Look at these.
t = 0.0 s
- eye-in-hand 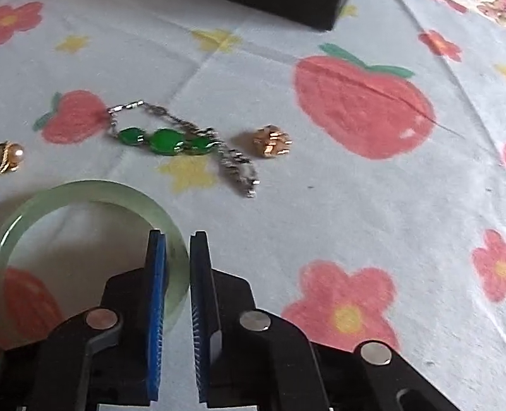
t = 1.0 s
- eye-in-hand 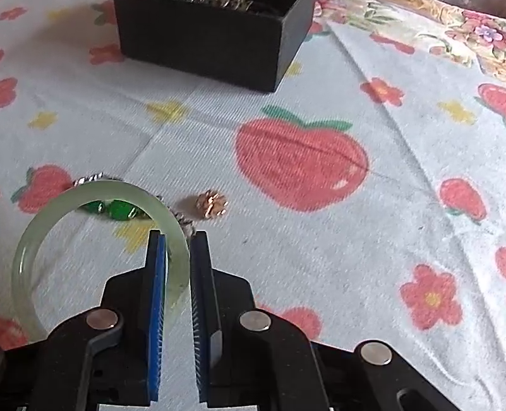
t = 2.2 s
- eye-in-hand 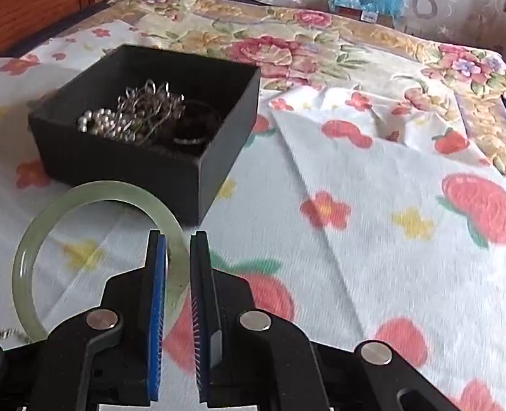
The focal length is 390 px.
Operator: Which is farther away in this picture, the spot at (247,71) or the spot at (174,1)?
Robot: That would be the spot at (174,1).
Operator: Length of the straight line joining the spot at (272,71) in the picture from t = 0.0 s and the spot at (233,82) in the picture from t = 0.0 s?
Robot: Roughly 2.3 cm in a straight line.
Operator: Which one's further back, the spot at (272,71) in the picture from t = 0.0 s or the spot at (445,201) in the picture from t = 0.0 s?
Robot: The spot at (272,71) in the picture from t = 0.0 s, it's more distant.
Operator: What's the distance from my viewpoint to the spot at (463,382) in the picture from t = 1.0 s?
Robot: It's 14.5 cm away.
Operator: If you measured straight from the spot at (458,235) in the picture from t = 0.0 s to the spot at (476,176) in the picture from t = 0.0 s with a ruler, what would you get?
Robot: About 4.0 cm.
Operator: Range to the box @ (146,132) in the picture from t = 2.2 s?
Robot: Around 28.0 cm.
